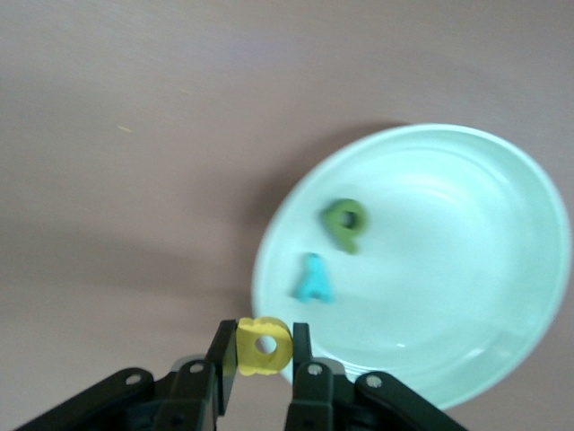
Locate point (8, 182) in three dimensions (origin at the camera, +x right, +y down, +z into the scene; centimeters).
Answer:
(-16.1, -2.0, 19.7)

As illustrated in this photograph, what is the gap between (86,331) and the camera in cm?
22.7

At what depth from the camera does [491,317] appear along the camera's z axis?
0.245 metres

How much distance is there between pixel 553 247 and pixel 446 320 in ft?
0.273

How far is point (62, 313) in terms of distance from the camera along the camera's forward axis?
22.2 centimetres

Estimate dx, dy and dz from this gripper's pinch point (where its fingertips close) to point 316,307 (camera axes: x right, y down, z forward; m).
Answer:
(0.029, 0.001, 0.068)

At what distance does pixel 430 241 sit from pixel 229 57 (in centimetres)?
16.8

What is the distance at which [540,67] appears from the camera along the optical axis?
209 mm

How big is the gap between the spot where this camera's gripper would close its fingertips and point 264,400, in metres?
0.121

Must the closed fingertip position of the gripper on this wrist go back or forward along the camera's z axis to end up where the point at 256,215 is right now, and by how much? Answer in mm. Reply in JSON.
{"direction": "forward", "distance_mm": 53}

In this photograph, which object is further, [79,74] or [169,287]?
[169,287]

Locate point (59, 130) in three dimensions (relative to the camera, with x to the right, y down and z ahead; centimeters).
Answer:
(-12.8, -4.8, 19.2)

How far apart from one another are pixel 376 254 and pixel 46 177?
20.5 centimetres

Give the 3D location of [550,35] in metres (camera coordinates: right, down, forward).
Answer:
(0.155, -0.108, 0.205)

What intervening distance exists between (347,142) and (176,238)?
0.121 m

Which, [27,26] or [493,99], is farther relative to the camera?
[493,99]

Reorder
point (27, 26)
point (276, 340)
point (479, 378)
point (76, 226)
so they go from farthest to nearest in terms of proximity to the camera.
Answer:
point (479, 378)
point (76, 226)
point (27, 26)
point (276, 340)

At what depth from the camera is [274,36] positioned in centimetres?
19.0

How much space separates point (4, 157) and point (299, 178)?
0.549 ft

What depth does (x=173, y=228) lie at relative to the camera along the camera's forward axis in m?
0.214

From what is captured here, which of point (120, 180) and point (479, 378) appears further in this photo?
point (479, 378)

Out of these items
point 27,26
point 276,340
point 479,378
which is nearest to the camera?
point 276,340

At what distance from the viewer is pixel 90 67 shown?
7.27 inches

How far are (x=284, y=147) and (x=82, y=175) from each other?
0.119m

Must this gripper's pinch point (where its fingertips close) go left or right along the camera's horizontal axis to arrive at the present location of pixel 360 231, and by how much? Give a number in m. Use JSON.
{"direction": "right", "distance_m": 0.056}

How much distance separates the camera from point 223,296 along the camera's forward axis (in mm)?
230

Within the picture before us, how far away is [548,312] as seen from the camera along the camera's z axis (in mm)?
229
